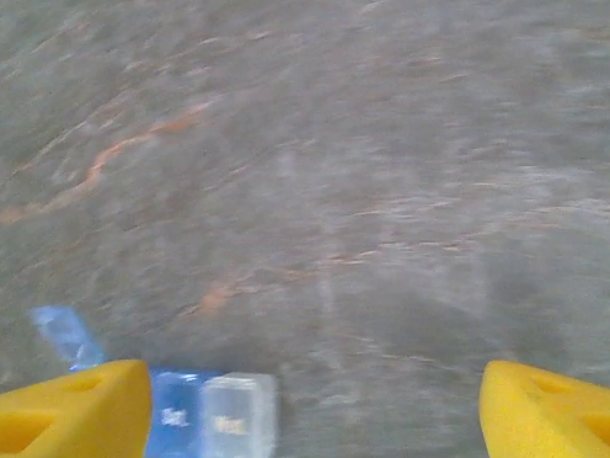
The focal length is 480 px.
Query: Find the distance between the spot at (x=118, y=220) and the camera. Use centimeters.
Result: 27.9
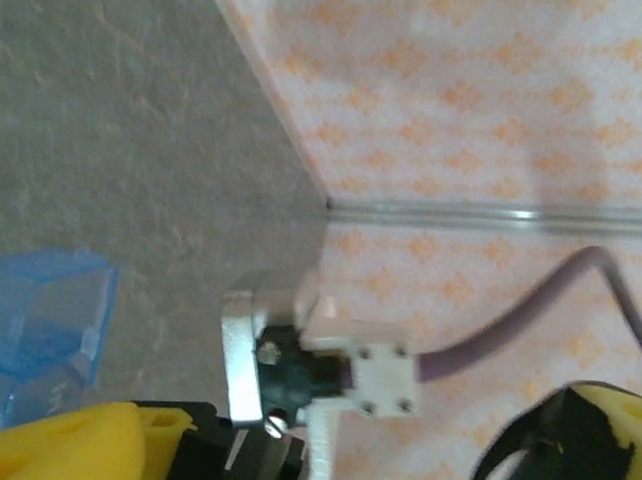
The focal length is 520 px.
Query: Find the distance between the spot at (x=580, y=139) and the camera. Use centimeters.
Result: 64.4
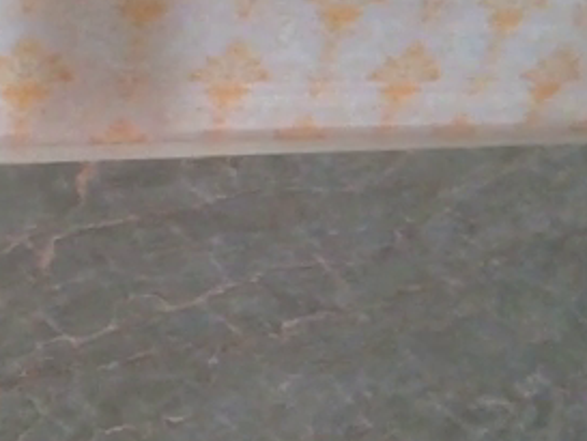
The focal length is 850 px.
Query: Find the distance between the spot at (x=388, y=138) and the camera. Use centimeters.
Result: 66.5
